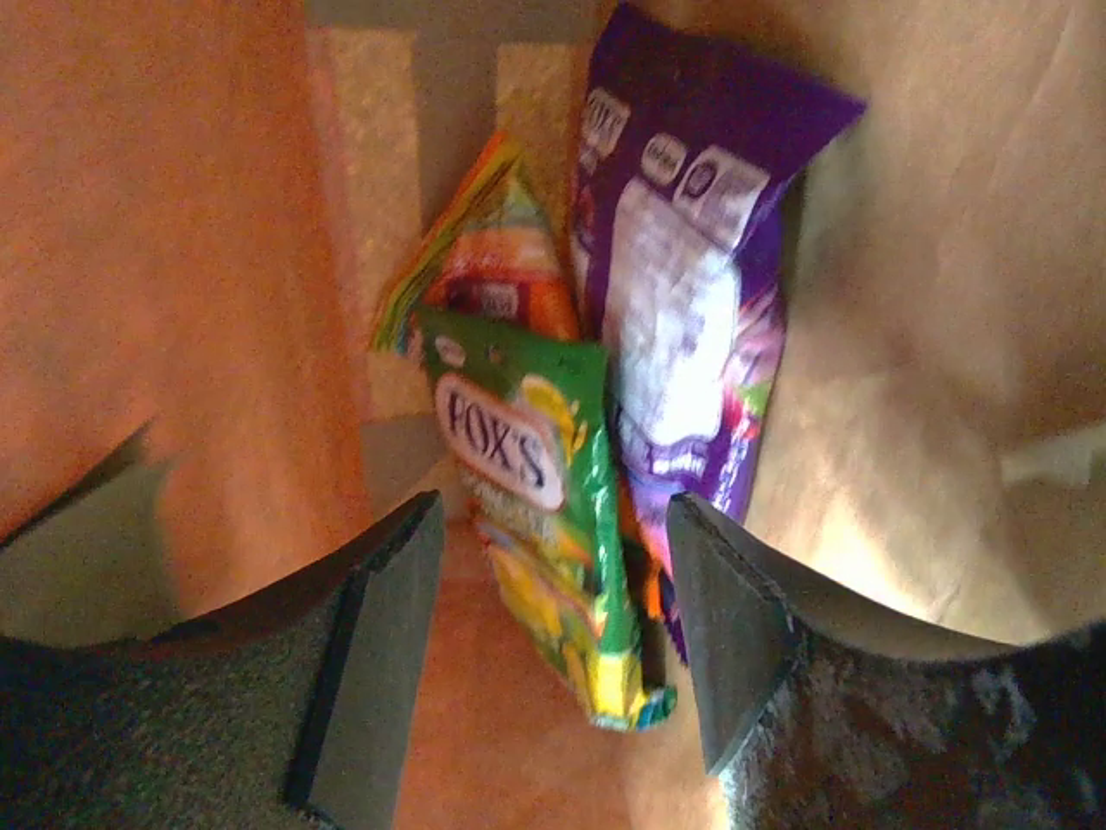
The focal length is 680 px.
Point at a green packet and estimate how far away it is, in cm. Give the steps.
Pixel: (515, 393)
Endpoints: (501, 323), (633, 729)
Size in pixels = sqrt((633 - 501)**2 + (729 - 323)**2) = 427 px
Actual size ~ 15.8 cm
Distance = focal length * actual size / size in pixels = 680 * 15.8 / 427 = 25.2 cm
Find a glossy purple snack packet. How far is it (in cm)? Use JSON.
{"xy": [700, 130], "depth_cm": 15.9}
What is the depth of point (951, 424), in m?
0.123
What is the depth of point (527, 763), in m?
0.269
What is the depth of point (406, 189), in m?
0.281
